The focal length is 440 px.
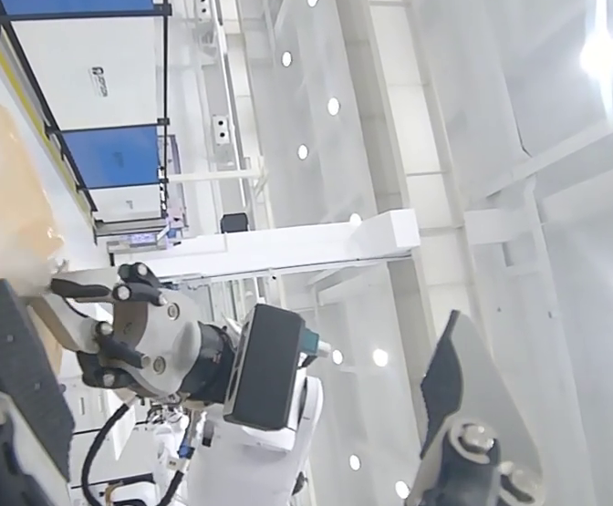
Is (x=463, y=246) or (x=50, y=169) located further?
(x=463, y=246)

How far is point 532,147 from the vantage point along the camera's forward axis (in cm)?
507.1

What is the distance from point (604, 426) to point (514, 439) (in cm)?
559.1

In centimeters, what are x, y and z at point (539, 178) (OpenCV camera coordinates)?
(246.4, -78.6, 510.9)

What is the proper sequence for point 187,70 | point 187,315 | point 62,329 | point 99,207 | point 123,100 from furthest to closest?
point 187,70 → point 99,207 → point 123,100 → point 187,315 → point 62,329

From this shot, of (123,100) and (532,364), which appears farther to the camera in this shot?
(532,364)

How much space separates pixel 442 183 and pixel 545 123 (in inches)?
52.24

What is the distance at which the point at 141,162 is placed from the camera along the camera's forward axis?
14.913 ft

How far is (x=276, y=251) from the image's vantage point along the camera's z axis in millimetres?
5982

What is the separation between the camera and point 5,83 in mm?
2649

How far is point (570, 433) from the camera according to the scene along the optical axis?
4.823 meters

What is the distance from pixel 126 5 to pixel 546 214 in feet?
14.823

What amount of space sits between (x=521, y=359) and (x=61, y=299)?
19.331ft

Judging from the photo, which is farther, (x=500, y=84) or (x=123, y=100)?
(x=500, y=84)

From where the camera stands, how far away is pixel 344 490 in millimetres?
6720

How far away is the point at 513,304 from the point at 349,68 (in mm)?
3801

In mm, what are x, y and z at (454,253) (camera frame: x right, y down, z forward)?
(1849, 27, 5870)

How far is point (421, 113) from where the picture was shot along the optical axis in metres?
5.995

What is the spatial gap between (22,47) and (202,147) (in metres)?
4.025

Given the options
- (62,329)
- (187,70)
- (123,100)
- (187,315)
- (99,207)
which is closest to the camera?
(62,329)

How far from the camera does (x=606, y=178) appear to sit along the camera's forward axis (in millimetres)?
4505

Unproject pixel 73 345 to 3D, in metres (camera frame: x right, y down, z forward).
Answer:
(-0.135, 0.054, 0.234)

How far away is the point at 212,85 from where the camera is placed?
6.841m
